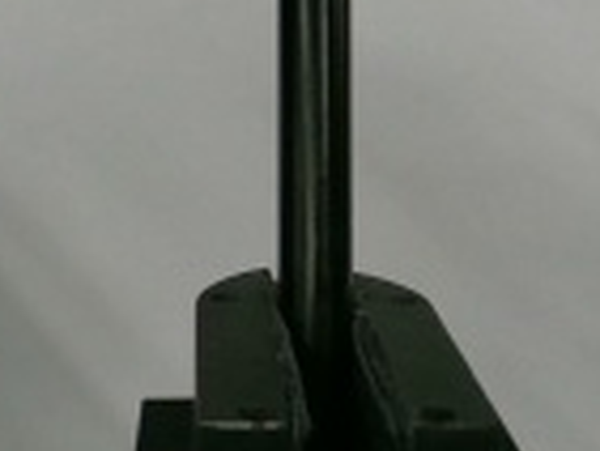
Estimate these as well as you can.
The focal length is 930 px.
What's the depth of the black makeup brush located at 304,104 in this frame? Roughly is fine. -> Looks like 0.08 m.
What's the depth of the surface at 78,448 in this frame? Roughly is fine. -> Looks like 0.19 m.
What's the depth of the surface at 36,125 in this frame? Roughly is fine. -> Looks like 0.26 m.
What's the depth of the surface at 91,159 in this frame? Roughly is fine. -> Looks like 0.25 m.
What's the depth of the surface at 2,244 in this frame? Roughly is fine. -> Looks like 0.23 m.
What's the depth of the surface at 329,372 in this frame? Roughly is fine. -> Looks like 0.08 m.
